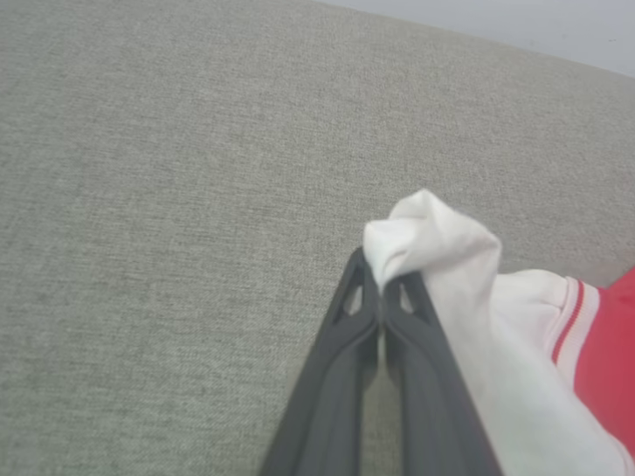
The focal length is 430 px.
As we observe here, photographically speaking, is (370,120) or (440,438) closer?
(440,438)

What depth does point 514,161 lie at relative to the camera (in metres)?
0.243

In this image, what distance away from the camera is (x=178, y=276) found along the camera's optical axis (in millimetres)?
178

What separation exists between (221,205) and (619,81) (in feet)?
1.265

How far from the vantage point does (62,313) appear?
6.55 inches

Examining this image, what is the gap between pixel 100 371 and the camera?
156mm

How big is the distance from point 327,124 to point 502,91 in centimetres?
15.2

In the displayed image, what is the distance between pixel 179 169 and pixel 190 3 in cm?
19.0

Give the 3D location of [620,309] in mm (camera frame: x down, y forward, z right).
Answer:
(34, 177, 140)

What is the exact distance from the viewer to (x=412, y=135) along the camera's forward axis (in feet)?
0.811

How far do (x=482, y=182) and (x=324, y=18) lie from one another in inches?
8.37

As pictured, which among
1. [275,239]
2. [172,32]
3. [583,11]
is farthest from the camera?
[583,11]

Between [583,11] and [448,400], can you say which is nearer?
[448,400]

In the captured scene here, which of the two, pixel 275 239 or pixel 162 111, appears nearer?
pixel 275 239

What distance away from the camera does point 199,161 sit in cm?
21.5

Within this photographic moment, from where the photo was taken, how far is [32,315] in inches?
6.50

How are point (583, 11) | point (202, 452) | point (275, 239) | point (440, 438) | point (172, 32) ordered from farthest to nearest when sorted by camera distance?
point (583, 11) → point (172, 32) → point (275, 239) → point (202, 452) → point (440, 438)

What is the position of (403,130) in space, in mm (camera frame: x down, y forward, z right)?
(-64, 249, 51)

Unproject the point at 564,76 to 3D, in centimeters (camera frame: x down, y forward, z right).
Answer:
(-14.2, 33.7, 21.4)

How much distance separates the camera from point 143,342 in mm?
162

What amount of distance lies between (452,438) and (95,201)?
0.594 ft

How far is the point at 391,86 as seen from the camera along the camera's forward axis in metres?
0.281

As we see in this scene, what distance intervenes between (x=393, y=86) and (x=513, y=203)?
0.118 meters
